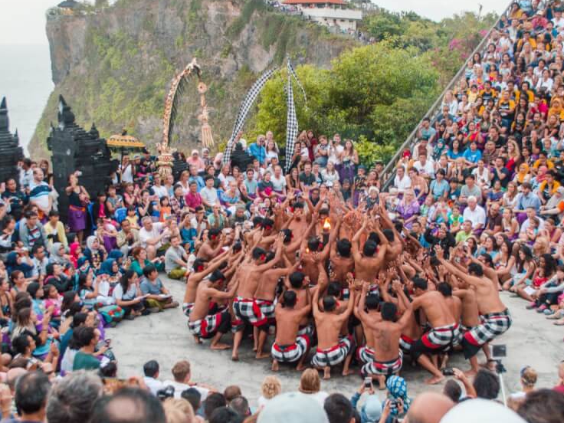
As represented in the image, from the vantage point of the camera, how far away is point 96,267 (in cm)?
1216

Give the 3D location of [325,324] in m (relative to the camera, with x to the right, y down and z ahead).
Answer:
(0.54, 1.42, 9.09)

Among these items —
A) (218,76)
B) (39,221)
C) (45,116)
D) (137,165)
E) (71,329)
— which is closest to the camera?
(71,329)

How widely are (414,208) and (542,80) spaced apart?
201 inches

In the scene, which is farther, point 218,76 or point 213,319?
point 218,76

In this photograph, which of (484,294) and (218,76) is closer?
(484,294)

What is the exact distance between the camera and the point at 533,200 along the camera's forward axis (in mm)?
13736

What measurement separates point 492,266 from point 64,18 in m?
69.6

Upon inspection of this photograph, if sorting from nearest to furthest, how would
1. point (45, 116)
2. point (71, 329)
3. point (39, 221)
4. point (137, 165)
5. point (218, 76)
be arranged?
point (71, 329)
point (39, 221)
point (137, 165)
point (218, 76)
point (45, 116)

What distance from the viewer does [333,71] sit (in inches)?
1032

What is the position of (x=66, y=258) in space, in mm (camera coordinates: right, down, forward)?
(-3530, 771, 11868)

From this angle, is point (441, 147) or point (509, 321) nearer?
point (509, 321)

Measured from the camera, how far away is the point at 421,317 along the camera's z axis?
382 inches

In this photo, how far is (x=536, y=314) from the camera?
11.5 metres

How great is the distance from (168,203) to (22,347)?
246 inches

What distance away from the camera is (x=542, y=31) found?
1954 centimetres

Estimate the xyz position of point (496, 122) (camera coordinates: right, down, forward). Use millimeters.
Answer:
(4922, -2044, 16586)

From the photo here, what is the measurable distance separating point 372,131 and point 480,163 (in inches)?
350

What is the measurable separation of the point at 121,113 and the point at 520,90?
53854 mm

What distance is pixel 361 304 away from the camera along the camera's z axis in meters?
9.21

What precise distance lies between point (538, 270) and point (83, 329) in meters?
7.53

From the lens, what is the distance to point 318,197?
46.6 ft

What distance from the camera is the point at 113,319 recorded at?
11.0m
